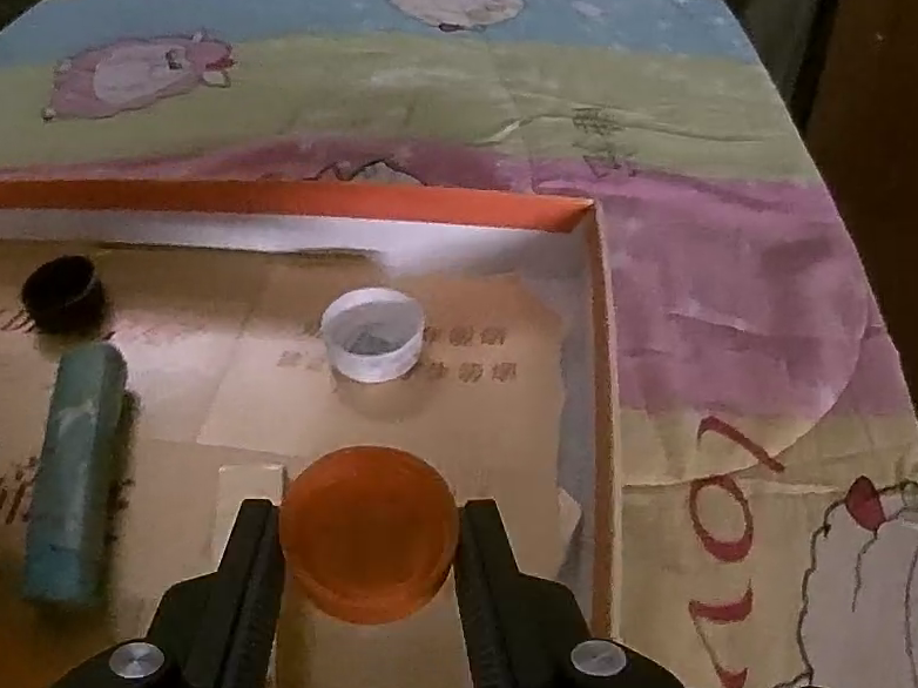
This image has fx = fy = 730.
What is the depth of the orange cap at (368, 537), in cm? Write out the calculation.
Physical span ≈ 3.1 cm
Endpoints: (368, 446), (368, 624)
Span in the image = 624 - 446 = 178 px
Distance = focal length × physical span / span in the image = 730 × 3.1 / 178 = 12.7 cm
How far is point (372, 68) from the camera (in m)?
0.36
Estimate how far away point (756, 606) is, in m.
0.16
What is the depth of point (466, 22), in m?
0.40
